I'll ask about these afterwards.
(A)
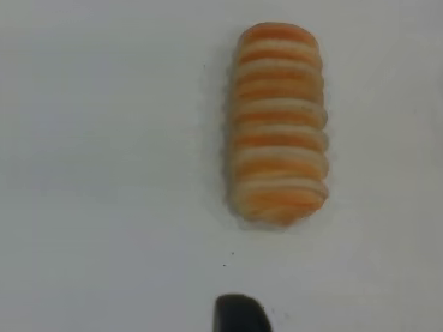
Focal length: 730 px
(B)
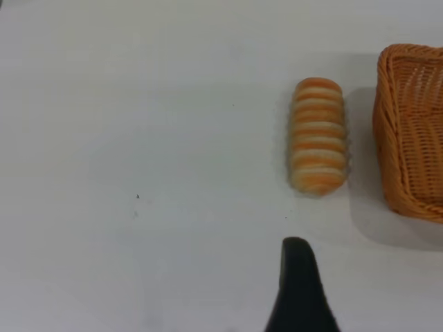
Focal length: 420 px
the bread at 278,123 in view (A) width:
6.4 cm.
